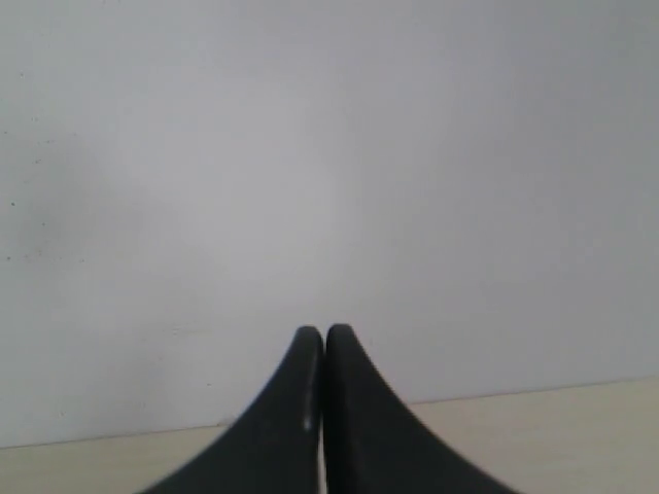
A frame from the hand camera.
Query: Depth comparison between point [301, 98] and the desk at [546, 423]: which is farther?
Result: The desk at [546, 423].
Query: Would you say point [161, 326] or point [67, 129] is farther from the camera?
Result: Point [161, 326].
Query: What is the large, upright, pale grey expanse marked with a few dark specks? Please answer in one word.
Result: Wall
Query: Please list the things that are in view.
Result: A wall, a flat surface and gripper fingers.
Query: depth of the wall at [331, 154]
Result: 56.0 centimetres.
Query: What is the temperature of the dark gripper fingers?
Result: The temperature of the gripper fingers cannot be determined from the photo.
